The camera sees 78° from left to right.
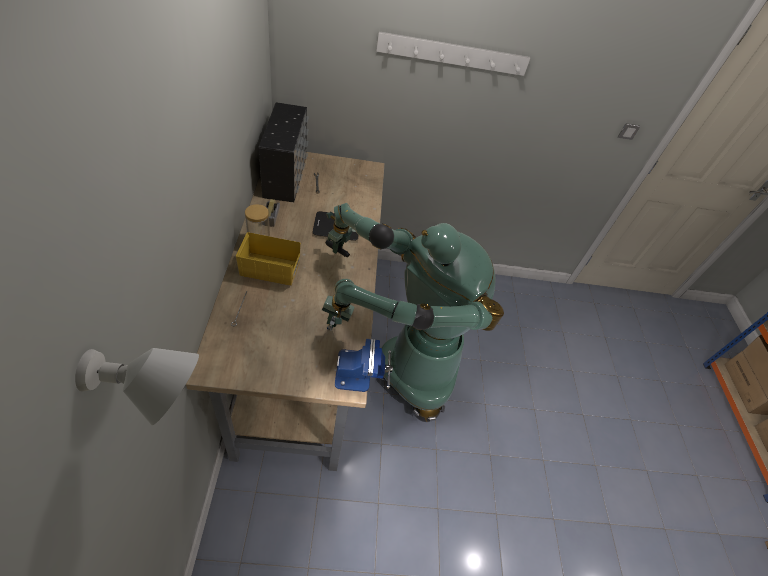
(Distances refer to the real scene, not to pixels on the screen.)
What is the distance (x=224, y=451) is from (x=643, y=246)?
295.5 cm

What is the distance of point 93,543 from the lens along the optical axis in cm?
113.6

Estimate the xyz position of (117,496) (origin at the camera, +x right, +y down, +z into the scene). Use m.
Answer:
(-0.700, 0.548, 1.237)

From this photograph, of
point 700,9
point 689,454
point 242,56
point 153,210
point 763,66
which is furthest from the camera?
point 689,454

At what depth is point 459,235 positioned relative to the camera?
1770 mm

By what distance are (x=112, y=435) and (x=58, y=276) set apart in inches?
19.38

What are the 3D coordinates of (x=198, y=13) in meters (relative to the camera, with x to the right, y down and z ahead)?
(-0.541, -0.801, 1.373)

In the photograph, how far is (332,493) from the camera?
7.689ft

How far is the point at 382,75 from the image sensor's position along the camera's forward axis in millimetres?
2411

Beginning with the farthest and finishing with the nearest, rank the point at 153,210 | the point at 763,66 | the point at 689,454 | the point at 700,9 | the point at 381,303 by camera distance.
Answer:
the point at 689,454
the point at 763,66
the point at 700,9
the point at 381,303
the point at 153,210

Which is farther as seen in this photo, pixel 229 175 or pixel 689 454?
pixel 689 454

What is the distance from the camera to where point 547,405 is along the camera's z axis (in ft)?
9.309

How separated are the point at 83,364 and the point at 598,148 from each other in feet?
8.795

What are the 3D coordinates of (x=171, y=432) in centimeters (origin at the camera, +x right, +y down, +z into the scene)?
(-72.1, 49.1, 159.7)

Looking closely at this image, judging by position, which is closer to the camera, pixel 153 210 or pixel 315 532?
pixel 153 210

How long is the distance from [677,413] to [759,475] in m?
0.510

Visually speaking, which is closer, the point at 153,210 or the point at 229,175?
the point at 153,210

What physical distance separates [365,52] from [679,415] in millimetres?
2811

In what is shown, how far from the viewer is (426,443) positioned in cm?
257.8

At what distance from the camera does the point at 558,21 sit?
85.91 inches

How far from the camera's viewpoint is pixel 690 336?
3364 millimetres

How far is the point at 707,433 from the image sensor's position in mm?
2869

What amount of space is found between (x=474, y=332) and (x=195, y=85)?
2.249 metres
